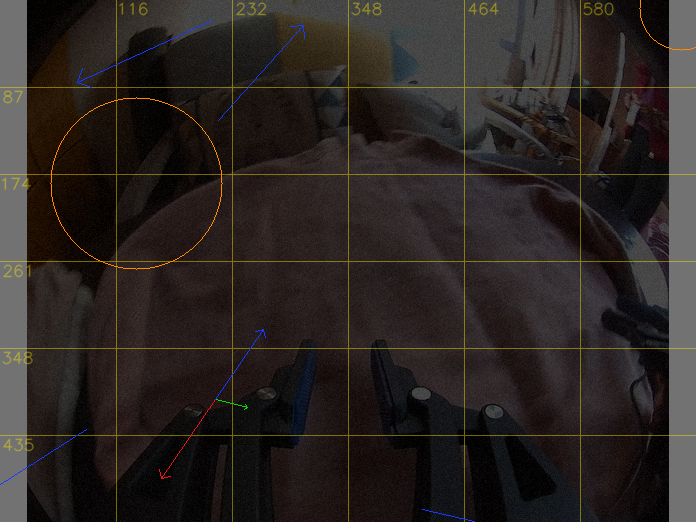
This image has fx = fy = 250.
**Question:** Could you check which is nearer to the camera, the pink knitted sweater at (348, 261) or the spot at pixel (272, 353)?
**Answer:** The nearer one is the spot at pixel (272, 353).

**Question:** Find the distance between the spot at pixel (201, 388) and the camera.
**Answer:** Around 12cm.

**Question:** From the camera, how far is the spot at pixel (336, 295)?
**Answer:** It's 16cm away.

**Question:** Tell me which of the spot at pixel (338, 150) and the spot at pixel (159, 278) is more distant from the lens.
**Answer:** It would be the spot at pixel (338, 150).

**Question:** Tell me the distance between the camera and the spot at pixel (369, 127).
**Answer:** Its depth is about 71cm.

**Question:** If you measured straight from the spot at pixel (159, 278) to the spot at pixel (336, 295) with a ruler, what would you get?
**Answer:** It's about 16cm.

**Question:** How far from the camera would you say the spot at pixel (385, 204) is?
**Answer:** The depth is 22cm.

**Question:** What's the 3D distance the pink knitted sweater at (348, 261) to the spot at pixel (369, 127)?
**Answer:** The distance is about 72cm.

